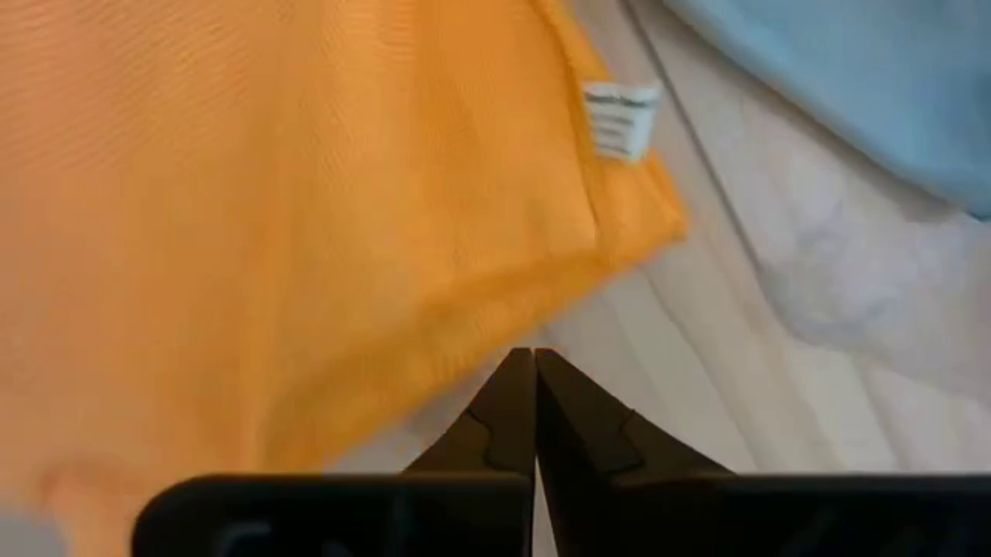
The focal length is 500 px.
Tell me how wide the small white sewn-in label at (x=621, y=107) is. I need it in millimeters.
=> 18 mm
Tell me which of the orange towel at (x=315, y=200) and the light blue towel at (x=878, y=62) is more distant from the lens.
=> the light blue towel
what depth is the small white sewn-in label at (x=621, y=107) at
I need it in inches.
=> 5.7 in
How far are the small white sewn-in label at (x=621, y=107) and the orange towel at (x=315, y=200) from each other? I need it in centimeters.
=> 9.0 cm
